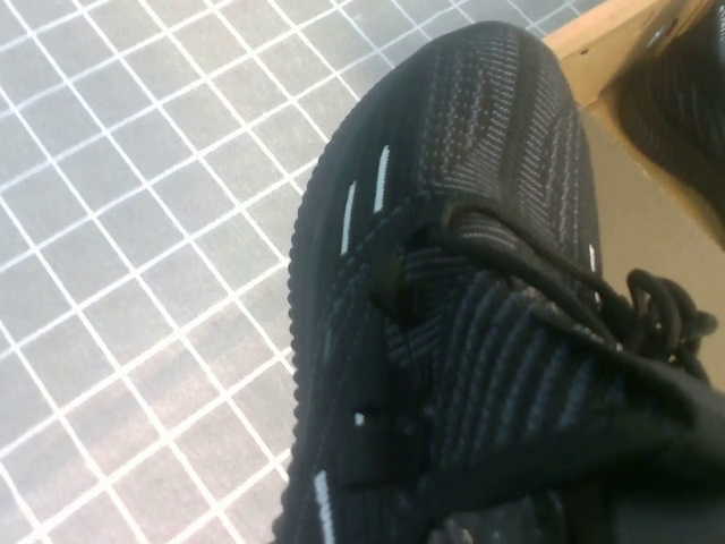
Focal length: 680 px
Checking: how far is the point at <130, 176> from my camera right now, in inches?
The camera is 17.7 inches from the point at <130, 176>.
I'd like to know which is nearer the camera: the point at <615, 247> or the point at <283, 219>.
The closer one is the point at <615, 247>.
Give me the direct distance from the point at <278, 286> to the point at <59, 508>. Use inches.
My estimate is 6.8 inches.
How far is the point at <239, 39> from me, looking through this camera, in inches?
About 19.7 inches from the camera.
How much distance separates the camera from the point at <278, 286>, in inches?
It's about 16.9 inches away.
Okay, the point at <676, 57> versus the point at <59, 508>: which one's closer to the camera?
Looks like the point at <59, 508>.
